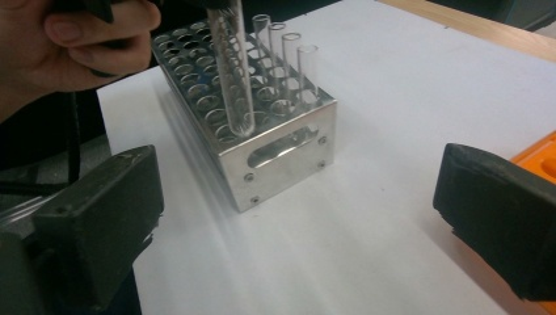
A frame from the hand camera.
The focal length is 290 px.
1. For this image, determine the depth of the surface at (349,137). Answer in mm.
297 mm.
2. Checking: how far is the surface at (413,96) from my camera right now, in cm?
32.7 cm.
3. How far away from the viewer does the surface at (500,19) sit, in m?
1.265 m.
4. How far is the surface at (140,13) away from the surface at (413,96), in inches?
11.3 in.
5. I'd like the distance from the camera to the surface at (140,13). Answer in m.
0.172 m.
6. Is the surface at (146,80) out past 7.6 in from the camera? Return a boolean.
True
